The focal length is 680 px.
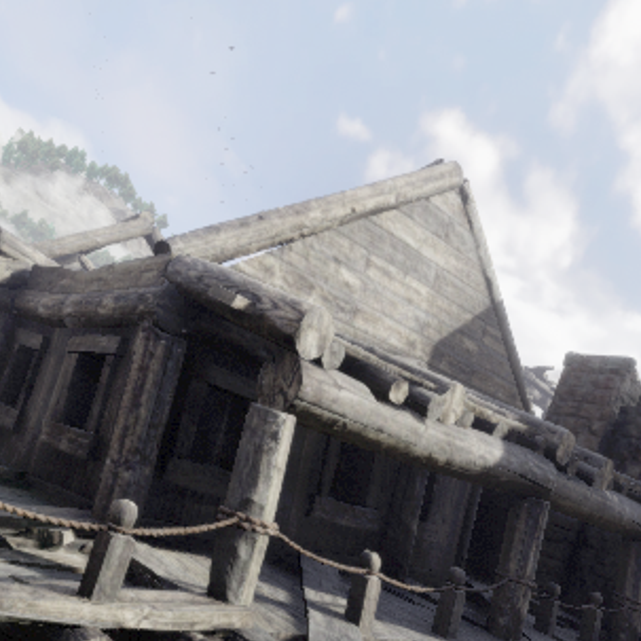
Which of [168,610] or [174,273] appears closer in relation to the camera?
[168,610]

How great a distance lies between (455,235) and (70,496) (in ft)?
23.1

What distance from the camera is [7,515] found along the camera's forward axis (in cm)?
577

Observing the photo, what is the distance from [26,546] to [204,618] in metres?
2.15

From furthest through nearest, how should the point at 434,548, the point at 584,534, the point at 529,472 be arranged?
the point at 584,534, the point at 434,548, the point at 529,472

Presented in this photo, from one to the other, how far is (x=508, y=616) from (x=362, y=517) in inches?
89.1

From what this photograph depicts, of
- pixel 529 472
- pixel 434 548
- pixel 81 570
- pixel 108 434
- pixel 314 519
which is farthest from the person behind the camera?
pixel 434 548

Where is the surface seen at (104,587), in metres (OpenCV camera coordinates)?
(-1.47, 1.80, 4.22)

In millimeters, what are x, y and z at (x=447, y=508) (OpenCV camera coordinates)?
(2099, 3181, 11374)

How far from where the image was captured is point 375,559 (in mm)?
6349

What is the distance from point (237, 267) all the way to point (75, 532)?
380 cm

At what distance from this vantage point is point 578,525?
14.3 meters

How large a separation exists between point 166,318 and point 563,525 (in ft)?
34.5

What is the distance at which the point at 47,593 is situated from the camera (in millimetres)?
4048

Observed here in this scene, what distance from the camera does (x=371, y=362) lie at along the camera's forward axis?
7.34 metres

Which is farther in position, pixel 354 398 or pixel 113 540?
pixel 354 398

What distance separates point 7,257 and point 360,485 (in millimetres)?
6730

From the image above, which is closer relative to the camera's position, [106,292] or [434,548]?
[106,292]

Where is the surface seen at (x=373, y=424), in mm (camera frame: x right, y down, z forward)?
(473, 988, 6394)

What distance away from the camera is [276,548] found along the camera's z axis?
327 inches

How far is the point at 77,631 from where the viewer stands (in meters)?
3.88

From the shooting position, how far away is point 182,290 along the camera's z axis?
7.21 meters

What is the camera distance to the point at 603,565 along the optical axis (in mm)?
13729
